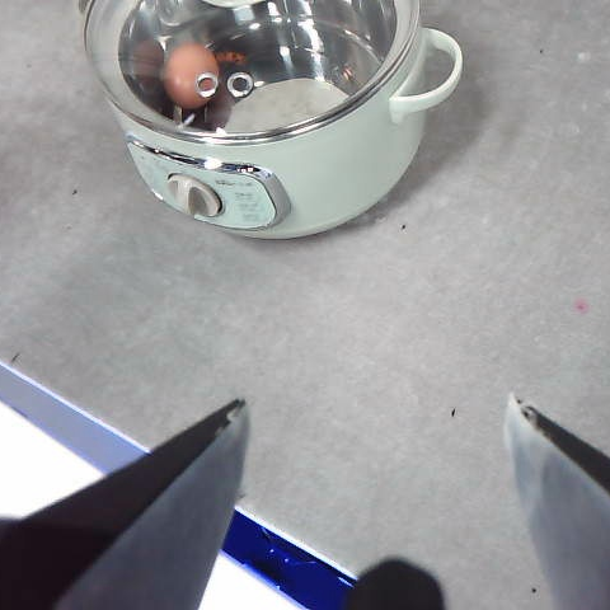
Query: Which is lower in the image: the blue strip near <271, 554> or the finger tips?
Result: the blue strip near <271, 554>
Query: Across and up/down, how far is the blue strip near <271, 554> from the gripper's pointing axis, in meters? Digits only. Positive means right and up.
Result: (-0.077, -0.225)
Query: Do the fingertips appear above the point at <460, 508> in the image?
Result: yep
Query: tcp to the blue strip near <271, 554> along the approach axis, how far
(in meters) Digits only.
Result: 0.184
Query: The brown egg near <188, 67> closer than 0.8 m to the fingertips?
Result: yep
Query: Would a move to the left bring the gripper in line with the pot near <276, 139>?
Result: yep
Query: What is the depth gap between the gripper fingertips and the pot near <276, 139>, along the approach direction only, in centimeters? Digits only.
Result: 26.6
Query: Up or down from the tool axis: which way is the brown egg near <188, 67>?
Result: up
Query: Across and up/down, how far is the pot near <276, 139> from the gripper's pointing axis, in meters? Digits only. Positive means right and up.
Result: (-0.071, 0.037)
